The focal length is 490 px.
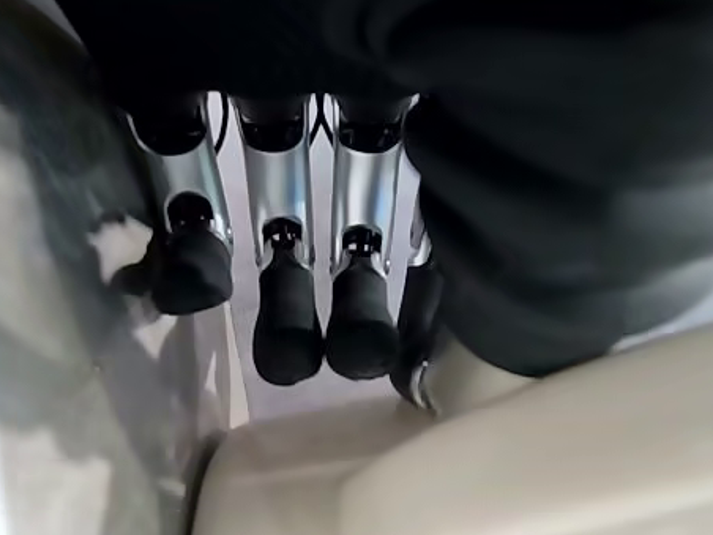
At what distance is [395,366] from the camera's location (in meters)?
0.13

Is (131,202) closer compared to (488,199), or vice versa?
(488,199)

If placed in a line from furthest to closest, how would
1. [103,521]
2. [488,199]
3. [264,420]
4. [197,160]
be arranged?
[264,420], [197,160], [103,521], [488,199]

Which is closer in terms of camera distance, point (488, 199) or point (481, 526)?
point (488, 199)

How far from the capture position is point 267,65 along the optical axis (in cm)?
8.1

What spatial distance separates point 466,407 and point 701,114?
86 millimetres

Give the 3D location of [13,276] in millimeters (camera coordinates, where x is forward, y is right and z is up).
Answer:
(79, -57, -2)

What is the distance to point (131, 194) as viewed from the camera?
0.404 feet

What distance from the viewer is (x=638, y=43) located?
4.9 cm

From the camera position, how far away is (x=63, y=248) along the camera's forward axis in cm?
9.3

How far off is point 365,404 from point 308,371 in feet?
0.16

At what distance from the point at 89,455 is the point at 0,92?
69 millimetres

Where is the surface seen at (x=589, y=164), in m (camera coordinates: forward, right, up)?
(0.060, 0.027, 0.012)

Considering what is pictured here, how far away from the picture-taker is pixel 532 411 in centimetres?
10.8

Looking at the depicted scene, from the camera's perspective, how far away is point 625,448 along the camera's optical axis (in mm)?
97

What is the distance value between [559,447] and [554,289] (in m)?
0.04

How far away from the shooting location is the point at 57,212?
0.09 meters
